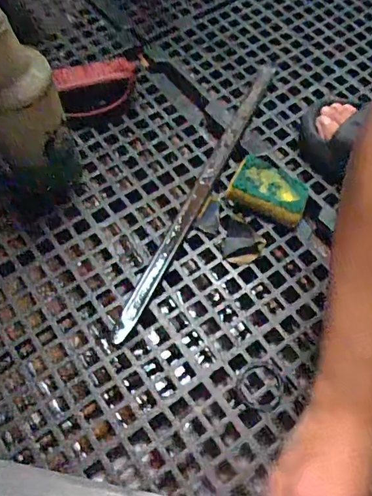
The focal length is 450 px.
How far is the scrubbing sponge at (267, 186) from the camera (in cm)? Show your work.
Endpoints: (234, 173), (305, 208)
Actual span ~ 10.1 cm
Span in pixels = sqrt((305 - 234)**2 + (208 - 173)**2) = 79 px
Distance = focal length * actual span / span in pixels = 450 * 10.1 / 79 = 57.5 cm
